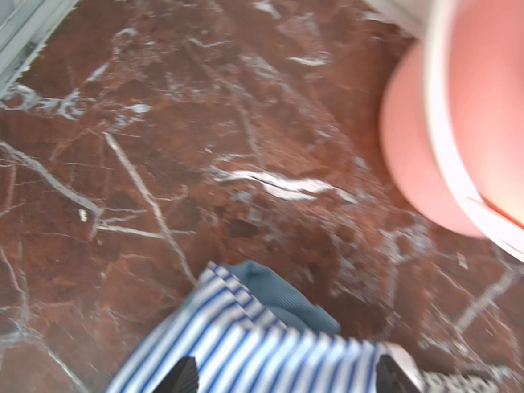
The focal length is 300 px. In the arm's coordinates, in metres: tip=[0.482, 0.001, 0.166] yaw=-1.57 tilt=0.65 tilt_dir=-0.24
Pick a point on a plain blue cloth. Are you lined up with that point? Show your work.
Plain blue cloth: at (281, 298)
Going straight down, the gripper lands at: (260, 322)
Gap right in the picture ≈ 0.022 m
Gap up in the picture ≈ 0.004 m
Picture right, in the arm's axes = (cos(yaw), sin(yaw)) = (cos(-1.57), sin(-1.57)) = (0.001, -1.000)
Picture up, in the arm's axes = (-sin(yaw), cos(yaw)) = (1.000, 0.001)
Move = gap right × picture right + gap up × picture up = 0.022 × (0.001, -1.000) + 0.004 × (1.000, 0.001) = (0.004, -0.022) m
Target = tip + move = (0.482, 0.001) + (0.004, -0.022) = (0.486, -0.021) m
Distance to move = √(0.004² + (-0.022)²) = 0.022 m
Lined up (within 0.02 m)? 0.022 ≥ 0.02, so no
